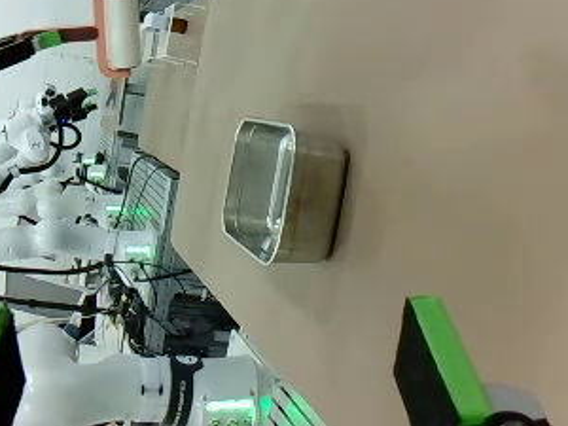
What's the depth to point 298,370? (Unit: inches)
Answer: 25.2in.
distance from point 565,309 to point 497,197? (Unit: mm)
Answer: 91mm.
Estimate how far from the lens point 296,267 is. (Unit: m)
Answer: 0.683m.
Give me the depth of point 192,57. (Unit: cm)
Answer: 225.4cm.
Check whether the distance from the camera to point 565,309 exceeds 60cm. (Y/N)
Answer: N.
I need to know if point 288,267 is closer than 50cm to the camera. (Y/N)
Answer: N.
